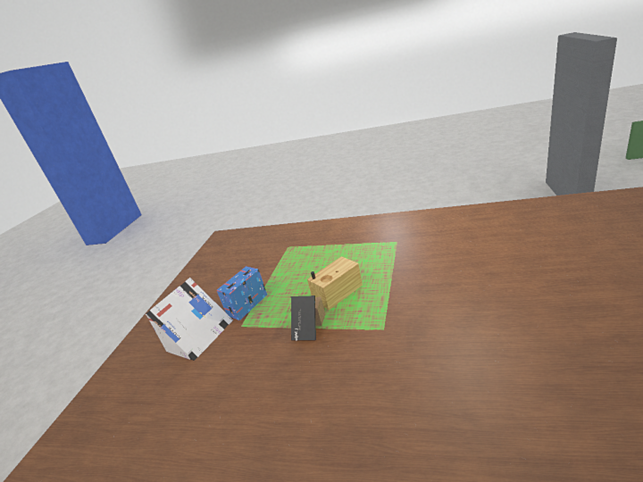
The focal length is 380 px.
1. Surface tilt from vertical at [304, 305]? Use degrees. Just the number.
40
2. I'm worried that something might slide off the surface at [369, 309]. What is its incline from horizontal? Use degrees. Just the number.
0
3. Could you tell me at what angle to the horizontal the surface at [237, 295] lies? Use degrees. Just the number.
89
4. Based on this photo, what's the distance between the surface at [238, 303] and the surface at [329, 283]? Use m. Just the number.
0.251
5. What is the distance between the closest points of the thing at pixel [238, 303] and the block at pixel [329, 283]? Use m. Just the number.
0.150
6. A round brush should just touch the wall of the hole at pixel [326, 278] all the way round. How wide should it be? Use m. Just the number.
0.033
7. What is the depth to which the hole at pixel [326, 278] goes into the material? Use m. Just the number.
0.010
